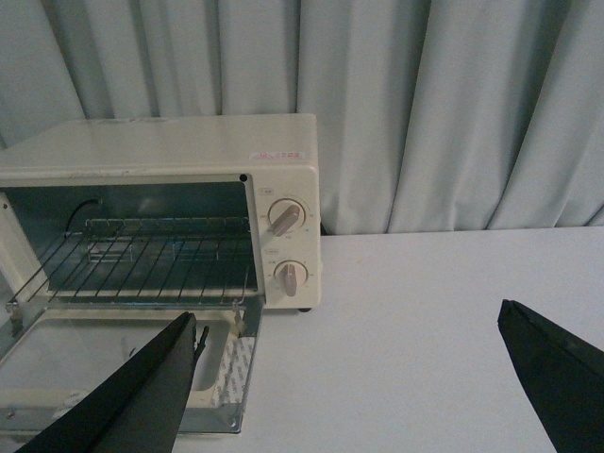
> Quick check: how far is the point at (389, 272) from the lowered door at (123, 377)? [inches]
I'd say 19.3 in.
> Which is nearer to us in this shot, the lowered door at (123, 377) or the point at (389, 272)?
Looks like the lowered door at (123, 377).
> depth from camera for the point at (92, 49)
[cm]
About 47.4 cm from the camera.
